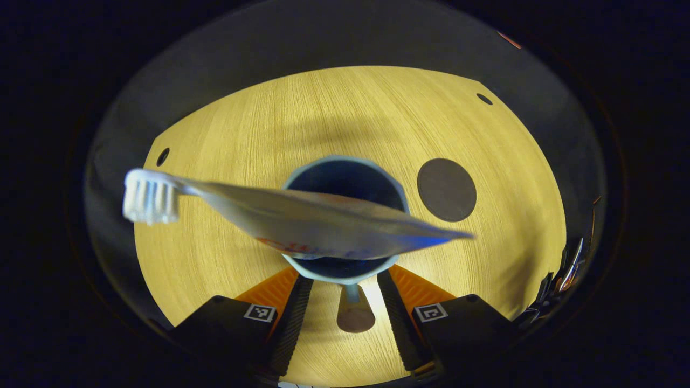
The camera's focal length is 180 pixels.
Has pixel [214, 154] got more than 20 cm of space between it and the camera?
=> yes
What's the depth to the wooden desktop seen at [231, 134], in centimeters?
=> around 25.6 cm
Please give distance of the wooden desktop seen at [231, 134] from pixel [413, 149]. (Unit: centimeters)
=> around 32.2 cm
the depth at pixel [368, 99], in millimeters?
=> around 272 mm
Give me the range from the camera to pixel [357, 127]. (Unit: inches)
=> around 9.7 in
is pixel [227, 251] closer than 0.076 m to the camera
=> no
